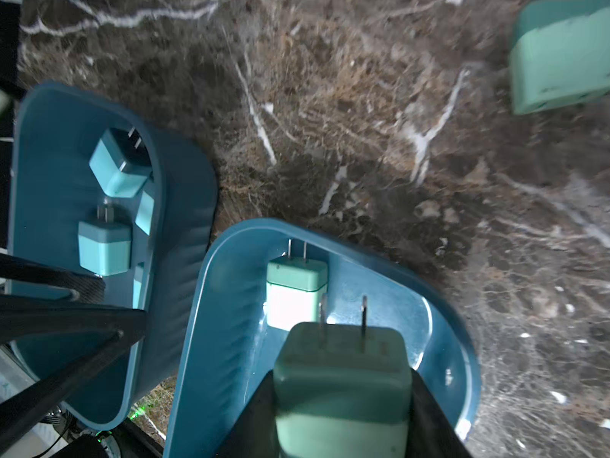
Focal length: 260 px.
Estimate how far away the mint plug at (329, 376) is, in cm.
7.3
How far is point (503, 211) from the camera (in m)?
0.163
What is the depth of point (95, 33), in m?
0.258
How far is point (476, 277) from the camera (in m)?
0.171
